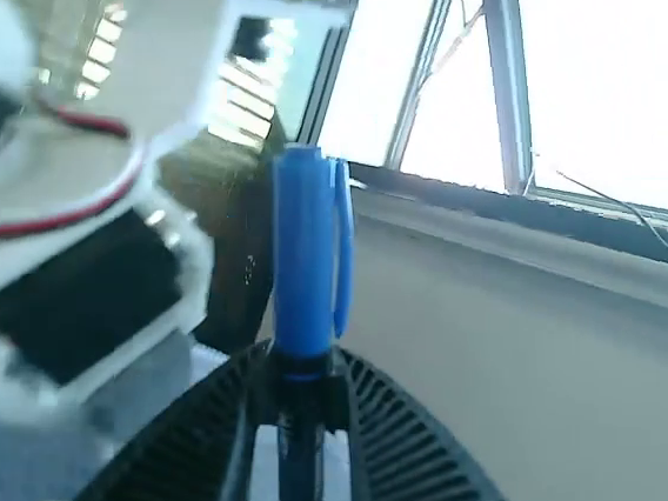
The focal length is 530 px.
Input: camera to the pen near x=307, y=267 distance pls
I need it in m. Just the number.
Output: 0.108
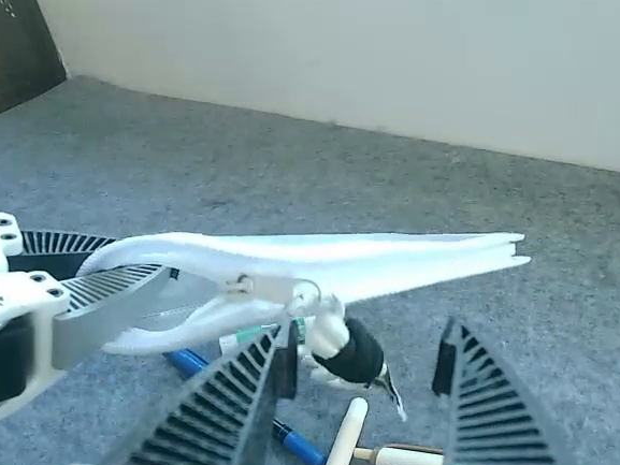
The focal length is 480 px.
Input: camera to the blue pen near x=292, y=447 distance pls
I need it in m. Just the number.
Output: 0.283
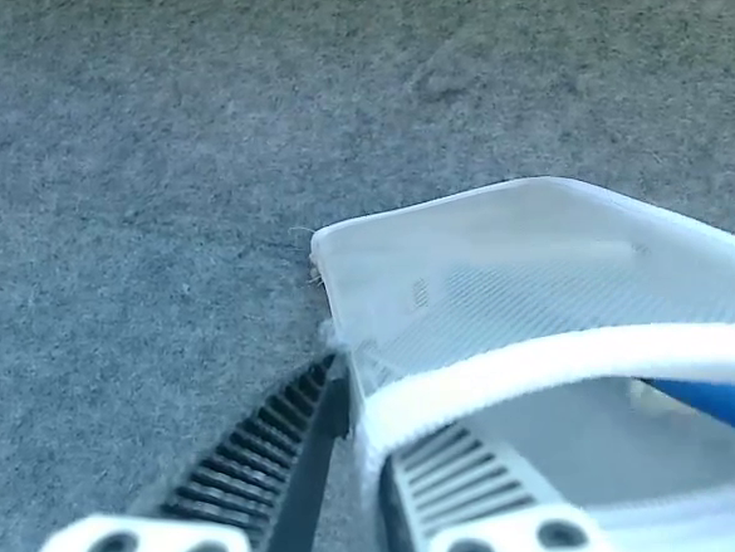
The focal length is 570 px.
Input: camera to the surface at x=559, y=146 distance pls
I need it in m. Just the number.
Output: 0.299
